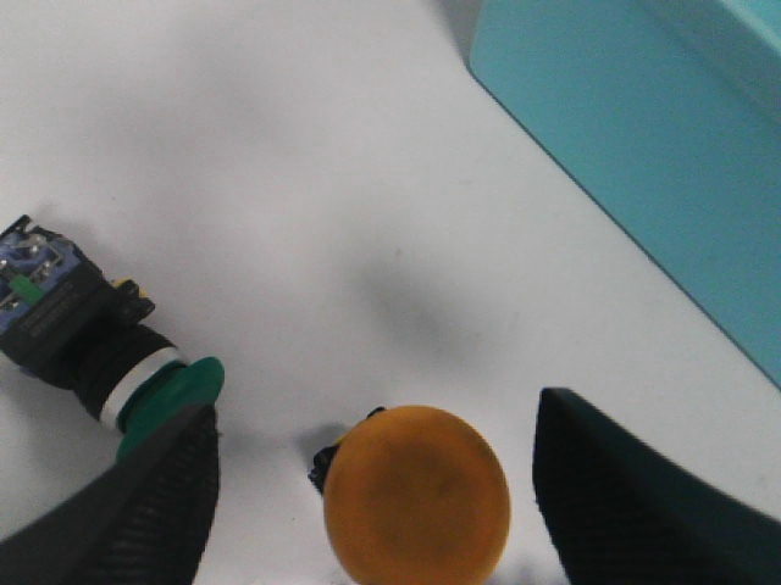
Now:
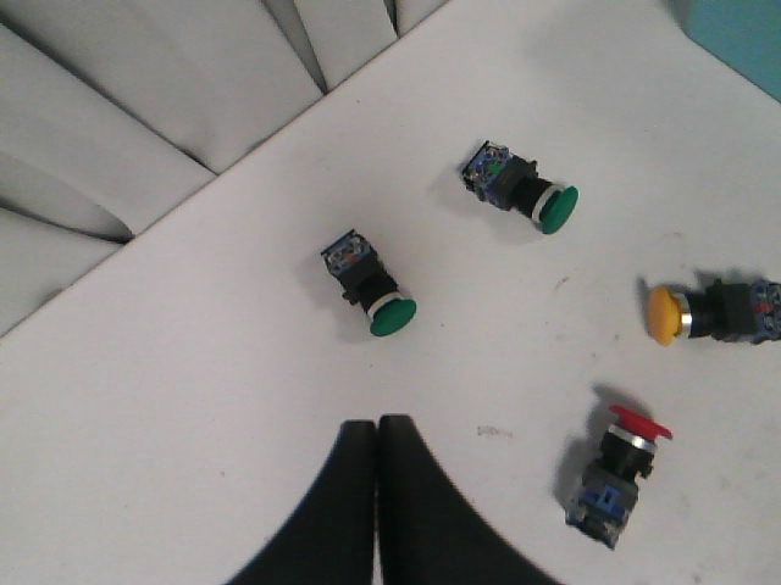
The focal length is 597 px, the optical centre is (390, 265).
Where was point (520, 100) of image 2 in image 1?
[150, 136]
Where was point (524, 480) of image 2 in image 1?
out of view
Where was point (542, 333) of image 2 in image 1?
out of view
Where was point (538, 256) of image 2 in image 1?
hidden
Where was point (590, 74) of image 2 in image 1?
[295, 111]
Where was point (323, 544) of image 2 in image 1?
on the gripper
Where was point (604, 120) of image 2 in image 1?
[312, 202]
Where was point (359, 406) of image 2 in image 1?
out of view
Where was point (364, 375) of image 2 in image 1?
out of view
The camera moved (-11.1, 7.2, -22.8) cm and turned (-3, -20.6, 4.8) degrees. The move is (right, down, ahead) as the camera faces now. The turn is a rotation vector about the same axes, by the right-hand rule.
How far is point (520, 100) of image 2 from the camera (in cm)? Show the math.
In image 1: (150, 136)
Lens distortion: small
Without the rotation = (150, 136) rotated by (3, 20.6, -4.8) degrees = (365, 124)
Shift in x = 365 - 520 = -155 px
Pixels from centre = 365 - 390 = -25 px
Depth = (focal length * move right - pixels from centre * move ahead) / shift = (597 * (-11.1) - (-25) * (-22.8)) / (-155) = (-6626.7 - 570) / (-155) = -7196.7 / (-155) = 46.4 cm
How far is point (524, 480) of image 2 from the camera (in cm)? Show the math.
In image 1: out of view, so can't triangulate
Depth ~ 38.7 cm
